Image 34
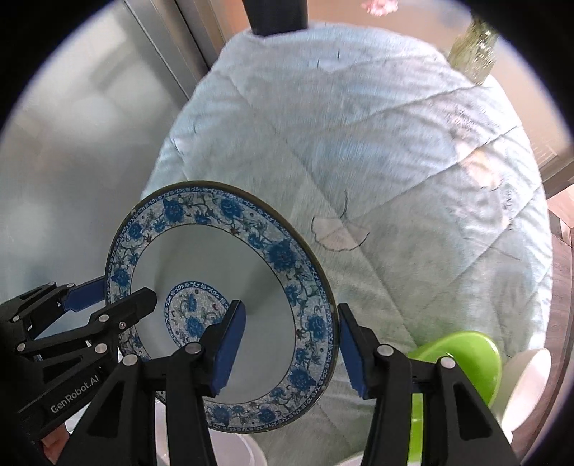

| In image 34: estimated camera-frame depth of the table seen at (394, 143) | 18.8 cm |
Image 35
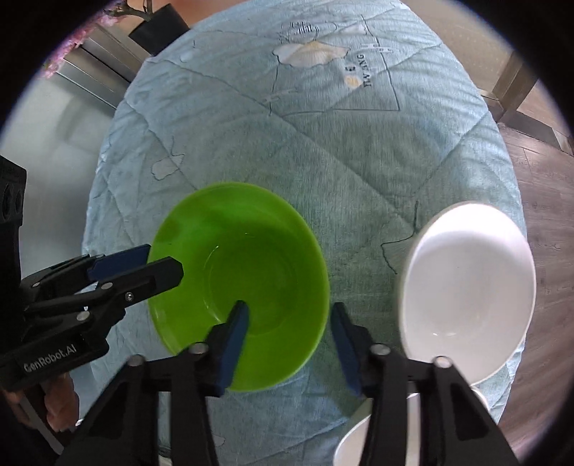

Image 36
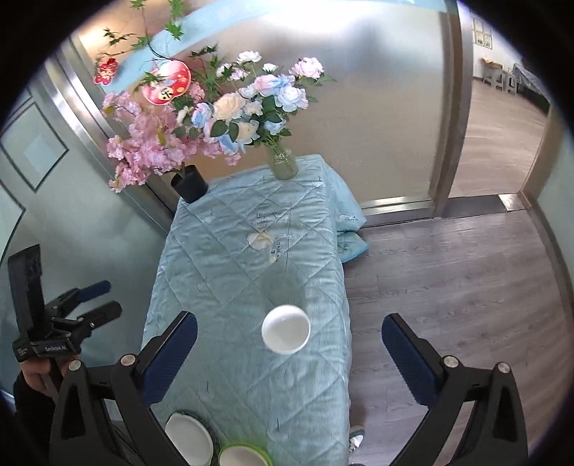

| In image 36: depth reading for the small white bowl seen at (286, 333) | 40.2 cm |
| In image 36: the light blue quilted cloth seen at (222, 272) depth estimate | 54.4 cm |
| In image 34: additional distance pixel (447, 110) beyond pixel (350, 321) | 9.3 cm |
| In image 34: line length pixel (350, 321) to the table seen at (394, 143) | 18.5 cm |
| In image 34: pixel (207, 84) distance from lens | 24.3 cm |
